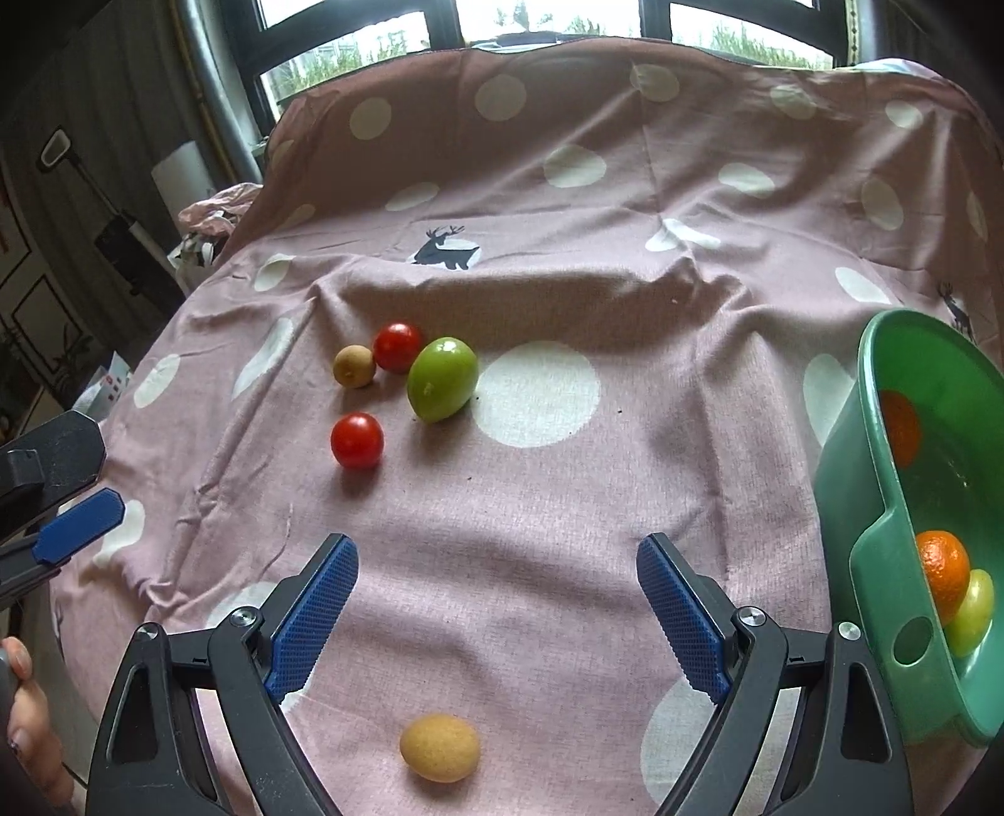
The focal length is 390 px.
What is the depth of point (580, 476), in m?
0.17
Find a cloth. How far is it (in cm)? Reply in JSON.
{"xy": [779, 225], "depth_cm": 27.9}
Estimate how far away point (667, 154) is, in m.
0.32
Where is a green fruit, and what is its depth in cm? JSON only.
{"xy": [444, 370], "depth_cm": 18.5}
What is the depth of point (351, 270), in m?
0.25
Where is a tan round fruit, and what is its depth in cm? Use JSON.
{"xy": [440, 746], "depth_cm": 9.2}
